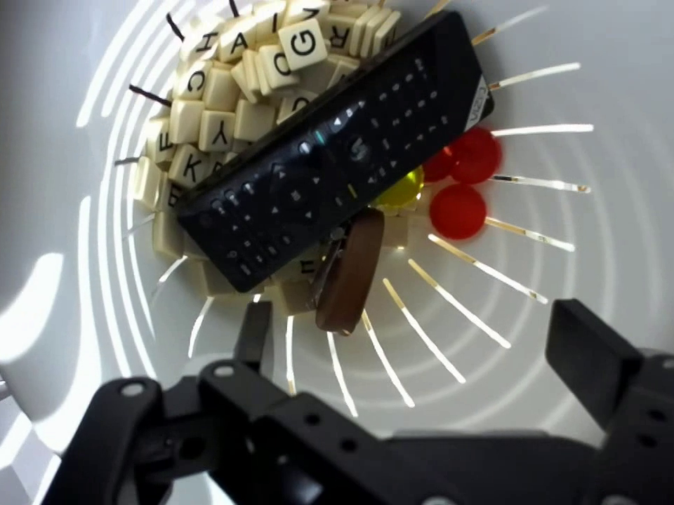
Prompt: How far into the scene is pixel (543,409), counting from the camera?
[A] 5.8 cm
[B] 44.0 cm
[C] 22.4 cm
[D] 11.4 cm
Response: C

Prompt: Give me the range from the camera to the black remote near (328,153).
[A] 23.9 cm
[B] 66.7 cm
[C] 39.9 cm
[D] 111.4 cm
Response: A

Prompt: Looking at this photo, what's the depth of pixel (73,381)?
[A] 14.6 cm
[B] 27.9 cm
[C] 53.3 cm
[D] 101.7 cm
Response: A

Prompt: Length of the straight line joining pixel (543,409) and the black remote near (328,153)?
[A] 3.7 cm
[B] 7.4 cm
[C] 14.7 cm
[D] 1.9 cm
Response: C

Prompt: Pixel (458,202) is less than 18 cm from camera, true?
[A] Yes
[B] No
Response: B

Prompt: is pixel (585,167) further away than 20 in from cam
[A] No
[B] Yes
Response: A

